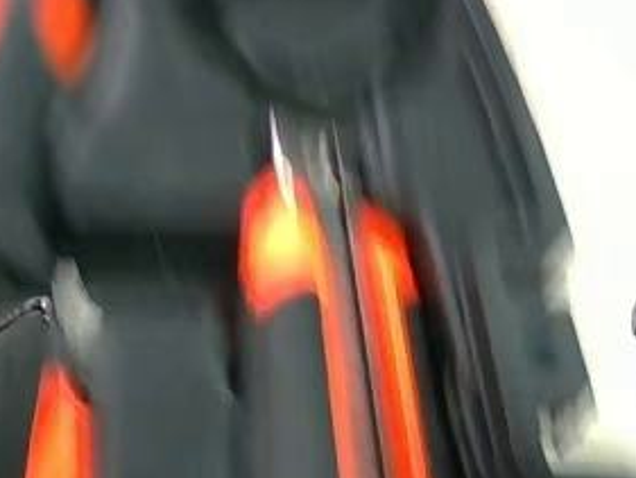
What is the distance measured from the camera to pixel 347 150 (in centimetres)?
18.1

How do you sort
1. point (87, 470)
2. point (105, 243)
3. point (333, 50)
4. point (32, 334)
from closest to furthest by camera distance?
1. point (32, 334)
2. point (87, 470)
3. point (105, 243)
4. point (333, 50)

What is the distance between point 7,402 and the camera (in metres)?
0.087

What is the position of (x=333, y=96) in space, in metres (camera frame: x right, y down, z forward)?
(0.003, -0.030, 0.196)

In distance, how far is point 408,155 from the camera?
18.0 cm

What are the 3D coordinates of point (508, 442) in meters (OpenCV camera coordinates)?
(0.028, 0.030, 0.133)

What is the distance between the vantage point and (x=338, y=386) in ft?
0.458

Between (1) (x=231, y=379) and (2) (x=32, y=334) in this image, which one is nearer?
(2) (x=32, y=334)

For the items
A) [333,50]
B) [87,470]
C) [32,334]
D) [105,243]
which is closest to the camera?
[32,334]

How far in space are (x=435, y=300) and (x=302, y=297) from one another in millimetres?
23

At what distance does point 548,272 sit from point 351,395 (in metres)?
0.044

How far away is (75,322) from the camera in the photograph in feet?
0.489

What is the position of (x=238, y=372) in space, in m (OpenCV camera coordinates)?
(-0.013, 0.022, 0.147)

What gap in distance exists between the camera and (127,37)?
192mm

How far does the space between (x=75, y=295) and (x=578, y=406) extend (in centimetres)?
8.5

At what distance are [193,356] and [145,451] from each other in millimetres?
20

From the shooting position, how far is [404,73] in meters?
0.202

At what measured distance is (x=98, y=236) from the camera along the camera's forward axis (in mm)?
161

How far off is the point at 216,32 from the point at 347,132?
1.55 inches

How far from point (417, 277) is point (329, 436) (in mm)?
39

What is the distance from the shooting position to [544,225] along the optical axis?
161 millimetres

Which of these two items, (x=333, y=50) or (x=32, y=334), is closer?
(x=32, y=334)

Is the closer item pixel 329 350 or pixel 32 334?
pixel 32 334
